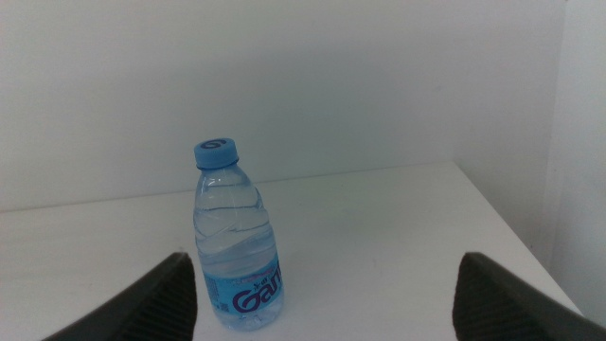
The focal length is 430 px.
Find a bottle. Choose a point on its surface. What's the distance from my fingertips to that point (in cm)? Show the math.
Where the fingertips would meet: at (323, 288), depth: about 11.9 cm
Bottle: at (234, 231), depth: about 34.2 cm
Ahead = object depth - fingertip depth = 34.2 - 11.9 = 22.3 cm
Right of the fingertips: about -5.7 cm
Down from the fingertips: about 1.5 cm
Straight-line distance = sqrt(ahead^2 + right^2 + down^2) = sqrt(22.3^2 + (-5.7)^2 + 1.5^2) = 23.1 cm
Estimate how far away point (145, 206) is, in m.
0.641
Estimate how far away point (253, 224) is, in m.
0.348
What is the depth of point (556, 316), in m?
0.083
